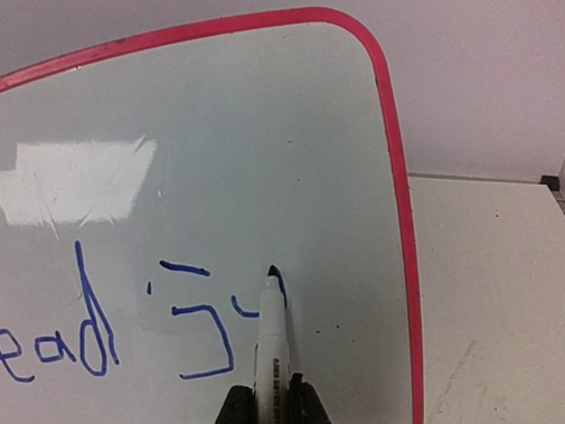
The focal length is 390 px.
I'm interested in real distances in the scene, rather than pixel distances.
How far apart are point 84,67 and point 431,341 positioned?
0.32 meters

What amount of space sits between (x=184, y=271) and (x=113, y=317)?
0.107 ft

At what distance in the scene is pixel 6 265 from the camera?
11.9 cm

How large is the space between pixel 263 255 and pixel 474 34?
0.43 meters

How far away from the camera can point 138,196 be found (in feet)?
0.41

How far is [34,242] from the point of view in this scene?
0.12 m

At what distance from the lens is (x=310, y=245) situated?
0.14 metres

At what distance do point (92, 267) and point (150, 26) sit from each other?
0.45 m

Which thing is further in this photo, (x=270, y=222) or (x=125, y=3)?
(x=125, y=3)

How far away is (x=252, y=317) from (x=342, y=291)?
0.117 ft

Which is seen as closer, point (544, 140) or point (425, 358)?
point (425, 358)

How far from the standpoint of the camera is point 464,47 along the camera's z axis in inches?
16.25

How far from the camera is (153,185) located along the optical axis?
12.6 cm

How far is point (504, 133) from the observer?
0.47m

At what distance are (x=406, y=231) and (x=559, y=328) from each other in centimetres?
28.3

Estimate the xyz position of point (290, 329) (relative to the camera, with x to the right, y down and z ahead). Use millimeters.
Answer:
(3, 45, 143)

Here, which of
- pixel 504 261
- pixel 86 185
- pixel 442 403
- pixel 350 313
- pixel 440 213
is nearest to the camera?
pixel 86 185

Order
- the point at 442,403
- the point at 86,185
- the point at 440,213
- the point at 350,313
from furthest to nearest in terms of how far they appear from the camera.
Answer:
the point at 440,213, the point at 442,403, the point at 350,313, the point at 86,185

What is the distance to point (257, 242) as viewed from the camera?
136 mm

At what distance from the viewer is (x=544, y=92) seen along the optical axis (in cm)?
41.8

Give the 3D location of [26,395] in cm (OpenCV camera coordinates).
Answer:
(-10.8, 7.8, 12.5)

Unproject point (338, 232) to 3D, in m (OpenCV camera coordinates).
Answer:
(0.021, 0.007, 0.141)

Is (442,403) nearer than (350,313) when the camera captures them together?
No
